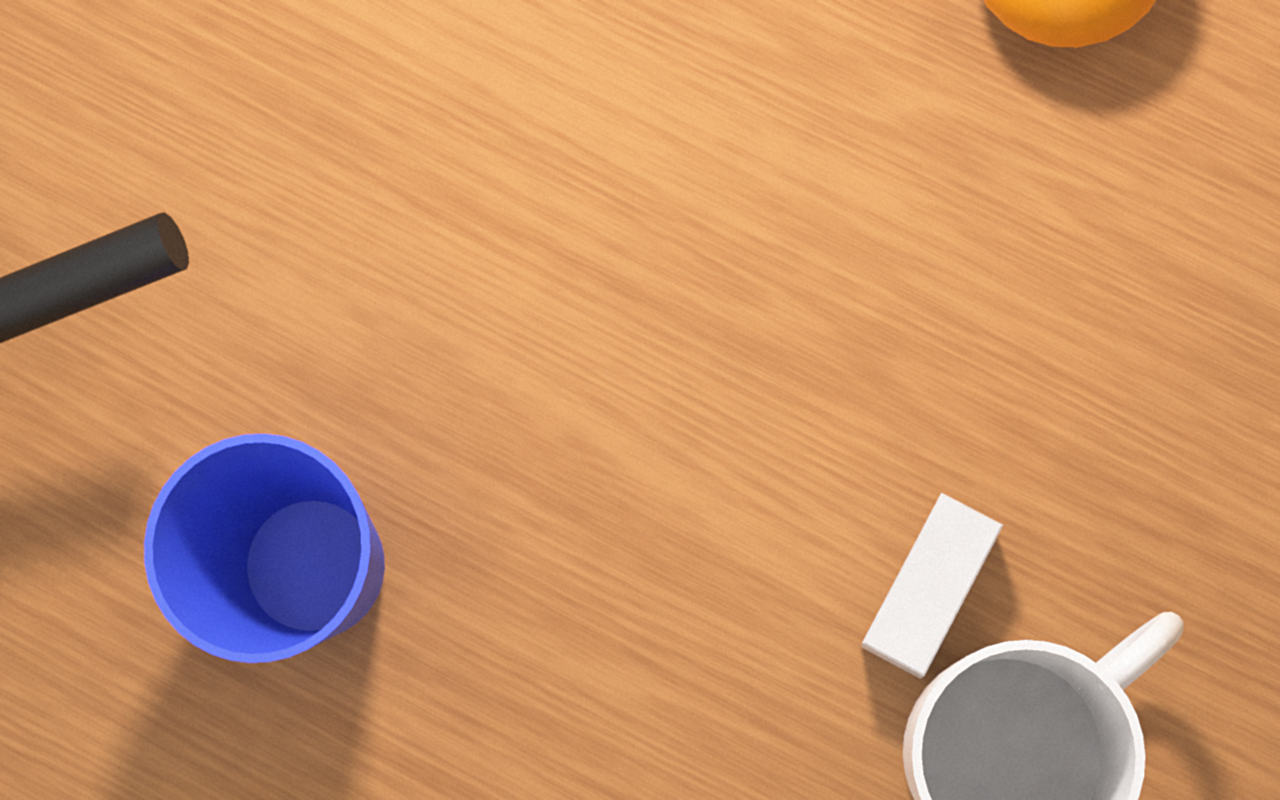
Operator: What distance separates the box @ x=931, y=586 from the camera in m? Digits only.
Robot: 0.932
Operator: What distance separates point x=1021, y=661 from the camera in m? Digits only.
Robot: 0.960
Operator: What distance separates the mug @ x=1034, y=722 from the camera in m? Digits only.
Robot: 0.957
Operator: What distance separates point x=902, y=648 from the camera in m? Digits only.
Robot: 0.930
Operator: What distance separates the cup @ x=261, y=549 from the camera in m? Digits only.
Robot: 0.987
